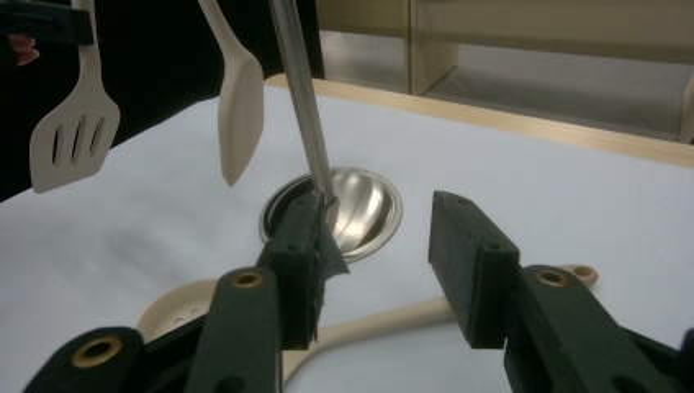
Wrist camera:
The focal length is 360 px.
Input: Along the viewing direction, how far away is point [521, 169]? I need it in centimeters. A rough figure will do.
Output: Roughly 39 centimeters.
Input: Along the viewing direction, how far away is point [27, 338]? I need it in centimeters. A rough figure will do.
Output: Roughly 30 centimeters.
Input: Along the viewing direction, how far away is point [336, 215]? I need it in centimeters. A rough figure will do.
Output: Roughly 36 centimeters.
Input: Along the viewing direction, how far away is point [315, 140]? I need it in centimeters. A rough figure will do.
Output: Roughly 31 centimeters.
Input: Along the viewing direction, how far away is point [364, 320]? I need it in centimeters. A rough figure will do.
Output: Roughly 26 centimeters.
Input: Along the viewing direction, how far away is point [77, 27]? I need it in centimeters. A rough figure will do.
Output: Roughly 25 centimeters.
